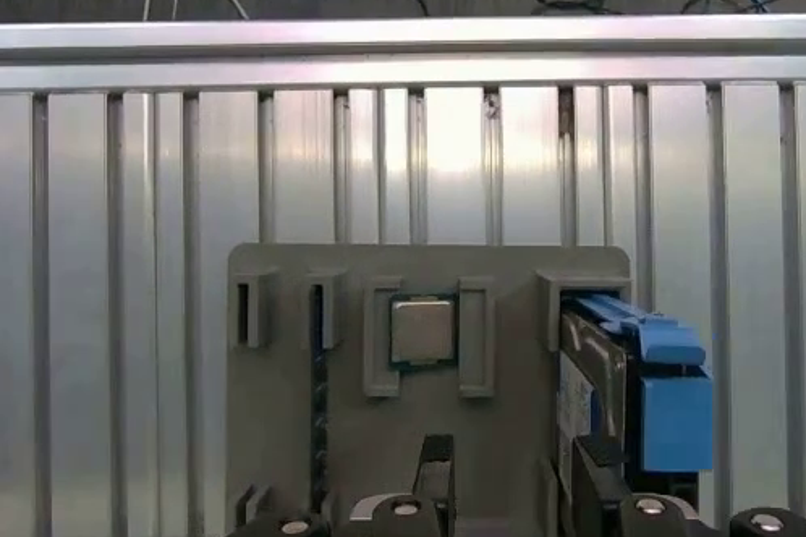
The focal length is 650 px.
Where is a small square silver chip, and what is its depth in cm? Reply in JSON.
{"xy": [423, 329], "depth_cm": 32.1}
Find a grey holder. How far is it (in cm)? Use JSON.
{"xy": [275, 445], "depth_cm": 32.8}
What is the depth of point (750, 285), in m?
0.343
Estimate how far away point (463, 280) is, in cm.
32.3
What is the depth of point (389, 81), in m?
0.342
